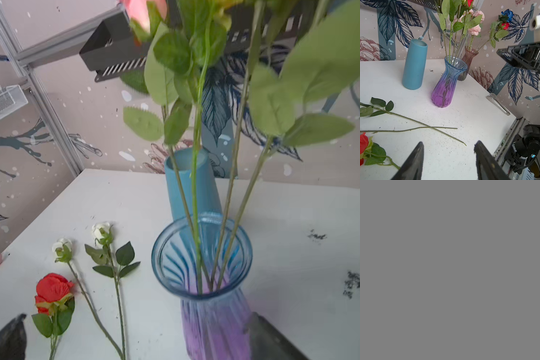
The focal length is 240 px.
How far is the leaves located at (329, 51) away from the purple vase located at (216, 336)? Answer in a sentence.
The leaves located at (329, 51) and the purple vase located at (216, 336) are 286 mm apart.
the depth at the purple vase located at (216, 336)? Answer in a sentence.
The purple vase located at (216, 336) sits 297 mm from the camera.
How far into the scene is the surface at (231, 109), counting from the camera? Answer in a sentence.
Judging by eye, the surface at (231, 109) is 602 mm from the camera.
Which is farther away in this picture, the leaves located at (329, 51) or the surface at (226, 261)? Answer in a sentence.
Between the leaves located at (329, 51) and the surface at (226, 261), the one lying at greater depth is the surface at (226, 261).
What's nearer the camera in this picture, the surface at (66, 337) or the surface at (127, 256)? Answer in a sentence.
For the surface at (66, 337) versus the surface at (127, 256), closer to the camera is the surface at (66, 337).
